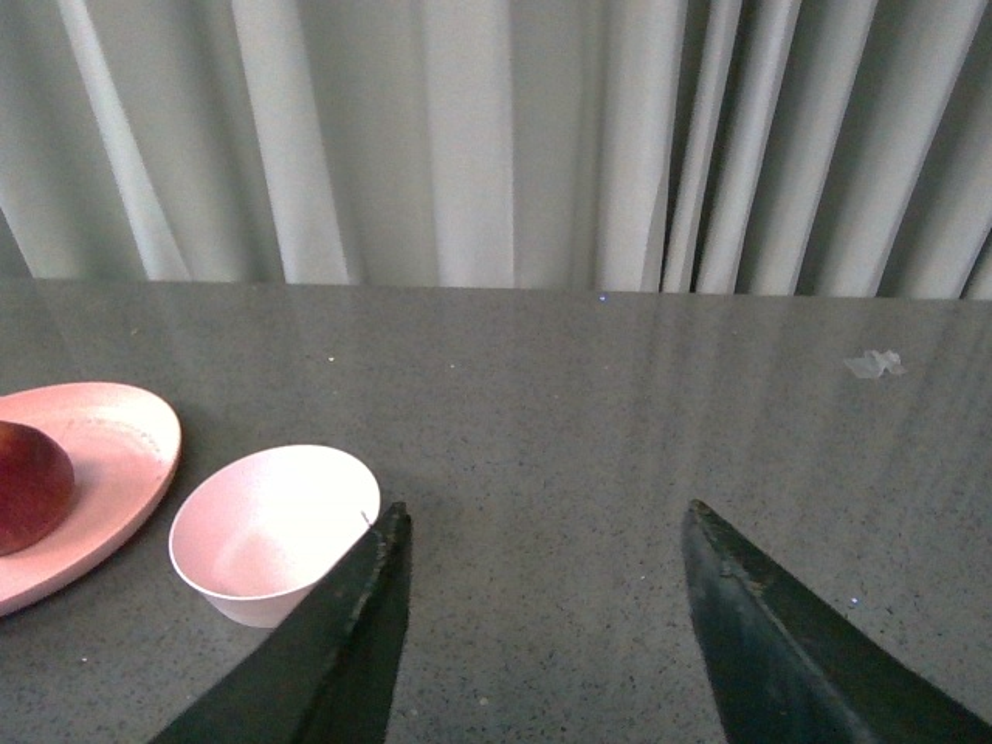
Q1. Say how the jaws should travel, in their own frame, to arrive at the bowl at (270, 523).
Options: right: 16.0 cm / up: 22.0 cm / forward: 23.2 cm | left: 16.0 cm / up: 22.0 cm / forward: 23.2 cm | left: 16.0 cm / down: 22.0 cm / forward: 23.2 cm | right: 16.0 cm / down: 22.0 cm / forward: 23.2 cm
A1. left: 16.0 cm / down: 22.0 cm / forward: 23.2 cm

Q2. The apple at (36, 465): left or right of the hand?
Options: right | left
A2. left

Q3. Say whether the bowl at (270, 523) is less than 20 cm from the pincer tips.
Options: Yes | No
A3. No

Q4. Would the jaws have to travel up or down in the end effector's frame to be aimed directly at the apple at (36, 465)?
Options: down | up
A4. down

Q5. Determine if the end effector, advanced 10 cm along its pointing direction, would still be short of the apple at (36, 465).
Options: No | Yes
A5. Yes

